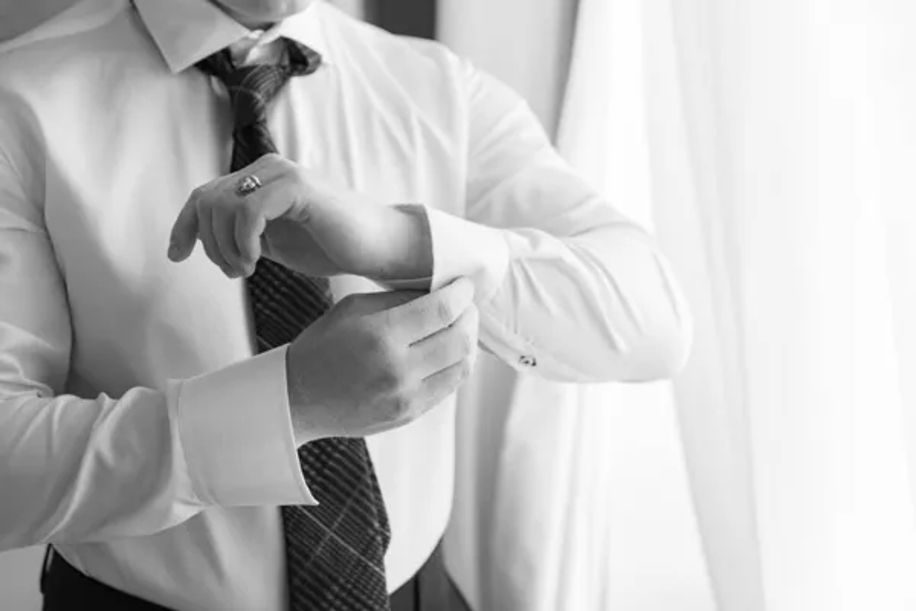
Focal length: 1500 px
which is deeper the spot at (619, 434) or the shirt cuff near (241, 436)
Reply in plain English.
the spot at (619, 434)
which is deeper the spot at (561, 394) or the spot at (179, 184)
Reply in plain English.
the spot at (561, 394)
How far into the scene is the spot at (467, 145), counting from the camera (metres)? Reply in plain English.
Estimated at 1.50 m.
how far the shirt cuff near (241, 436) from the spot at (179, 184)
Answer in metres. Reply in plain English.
Roughly 0.29 m.
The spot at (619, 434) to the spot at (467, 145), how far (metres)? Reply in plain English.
Approximately 0.39 m.
